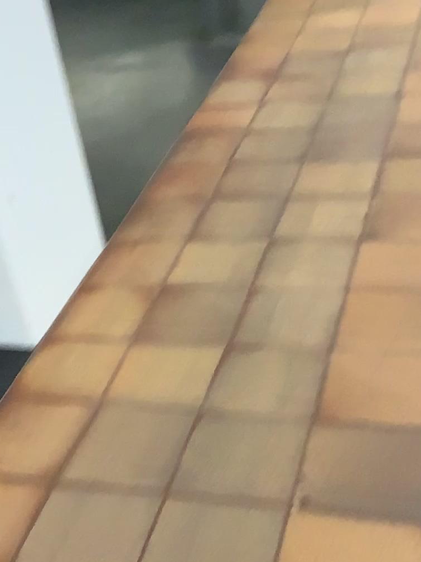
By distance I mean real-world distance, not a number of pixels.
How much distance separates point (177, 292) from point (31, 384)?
48 centimetres

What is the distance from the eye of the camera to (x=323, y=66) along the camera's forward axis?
3653 mm

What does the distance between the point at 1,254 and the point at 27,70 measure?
1.51 feet

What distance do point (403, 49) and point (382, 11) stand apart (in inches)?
20.3

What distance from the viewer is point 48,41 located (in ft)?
7.57

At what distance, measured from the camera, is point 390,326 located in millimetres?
2131

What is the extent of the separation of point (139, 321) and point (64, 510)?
64cm

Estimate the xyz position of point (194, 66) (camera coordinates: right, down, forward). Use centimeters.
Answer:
(-7, -93, 392)

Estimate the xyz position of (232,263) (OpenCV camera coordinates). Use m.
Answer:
(0.06, -0.05, 2.47)

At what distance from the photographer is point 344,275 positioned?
92.1 inches

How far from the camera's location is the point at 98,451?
1902 millimetres

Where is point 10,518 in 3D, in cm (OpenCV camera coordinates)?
(-41, 48, 177)

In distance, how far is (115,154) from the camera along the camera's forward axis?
323cm

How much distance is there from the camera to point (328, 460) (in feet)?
5.87

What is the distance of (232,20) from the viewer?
4.41 meters

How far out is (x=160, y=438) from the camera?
6.25 ft
